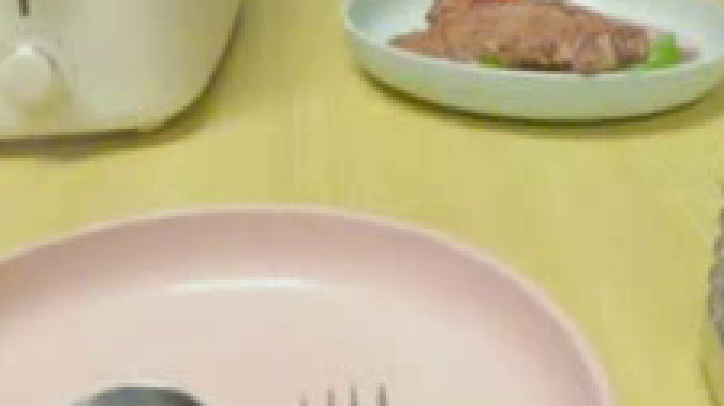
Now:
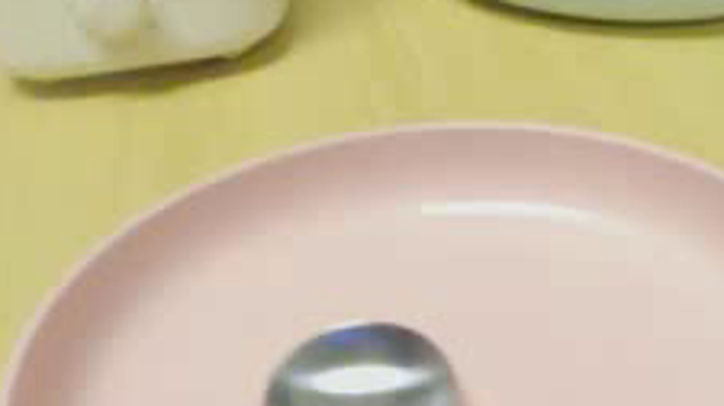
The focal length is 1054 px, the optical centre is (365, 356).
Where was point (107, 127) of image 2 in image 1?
[20, 186]
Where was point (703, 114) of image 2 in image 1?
[564, 208]
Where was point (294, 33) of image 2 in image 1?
[209, 111]
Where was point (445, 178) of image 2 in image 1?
[266, 255]
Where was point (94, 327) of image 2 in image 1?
out of view
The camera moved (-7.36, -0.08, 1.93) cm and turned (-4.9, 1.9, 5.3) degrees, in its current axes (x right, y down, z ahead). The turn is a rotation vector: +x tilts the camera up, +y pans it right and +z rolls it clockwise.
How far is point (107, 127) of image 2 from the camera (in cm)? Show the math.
In image 1: (20, 186)
Lens distortion: too large to triangulate
Estimated depth ≈ 41.3 cm
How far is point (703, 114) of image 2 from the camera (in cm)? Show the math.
In image 1: (564, 208)
Lens distortion: too large to triangulate
Estimated depth ≈ 38.3 cm
